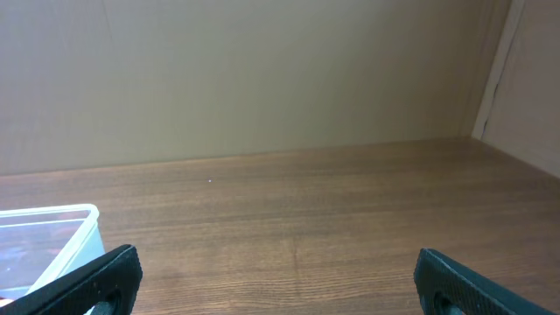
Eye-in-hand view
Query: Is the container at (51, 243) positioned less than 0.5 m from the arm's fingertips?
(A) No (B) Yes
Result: (B)
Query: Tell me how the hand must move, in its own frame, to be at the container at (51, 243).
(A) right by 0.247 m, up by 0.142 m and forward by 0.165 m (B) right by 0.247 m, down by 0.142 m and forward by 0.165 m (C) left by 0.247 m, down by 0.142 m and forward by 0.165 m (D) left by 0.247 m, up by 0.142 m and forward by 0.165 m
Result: (C)
